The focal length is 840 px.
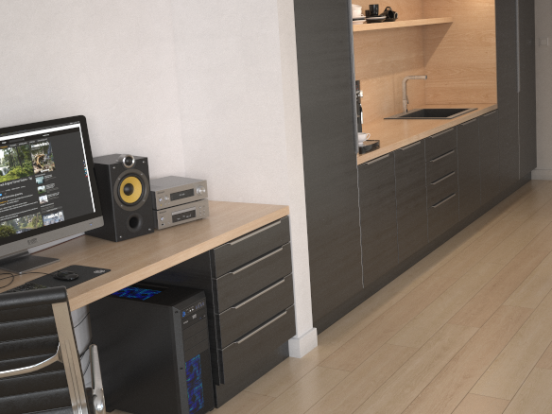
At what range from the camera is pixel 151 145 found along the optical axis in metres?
3.98

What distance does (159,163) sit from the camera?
159 inches

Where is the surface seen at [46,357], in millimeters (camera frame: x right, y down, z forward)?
(-590, 387, 2159)

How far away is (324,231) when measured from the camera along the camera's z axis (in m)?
4.26

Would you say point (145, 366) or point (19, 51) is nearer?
point (19, 51)

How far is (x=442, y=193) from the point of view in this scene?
18.8 ft

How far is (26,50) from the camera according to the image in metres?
3.27

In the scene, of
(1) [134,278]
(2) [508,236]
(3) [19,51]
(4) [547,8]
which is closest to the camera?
(1) [134,278]

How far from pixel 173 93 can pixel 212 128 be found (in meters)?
0.26

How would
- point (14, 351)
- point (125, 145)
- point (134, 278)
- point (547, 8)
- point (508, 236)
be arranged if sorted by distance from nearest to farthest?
point (14, 351) < point (134, 278) < point (125, 145) < point (508, 236) < point (547, 8)

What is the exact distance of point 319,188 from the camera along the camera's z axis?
13.8ft

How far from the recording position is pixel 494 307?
15.1ft

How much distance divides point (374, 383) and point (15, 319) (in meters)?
2.06

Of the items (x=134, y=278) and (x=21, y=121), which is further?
(x=21, y=121)

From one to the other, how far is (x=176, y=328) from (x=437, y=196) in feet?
9.18

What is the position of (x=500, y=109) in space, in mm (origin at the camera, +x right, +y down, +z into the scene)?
(1810, -791, 6801)

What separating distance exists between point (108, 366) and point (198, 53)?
152 centimetres

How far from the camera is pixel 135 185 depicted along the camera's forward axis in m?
3.50

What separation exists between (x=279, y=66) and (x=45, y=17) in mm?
1063

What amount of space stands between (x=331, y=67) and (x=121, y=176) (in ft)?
4.44

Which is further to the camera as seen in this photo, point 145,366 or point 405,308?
point 405,308

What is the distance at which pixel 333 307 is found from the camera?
14.4 ft

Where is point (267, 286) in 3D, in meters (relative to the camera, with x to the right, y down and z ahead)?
(-0.04, 0.36, 3.81)
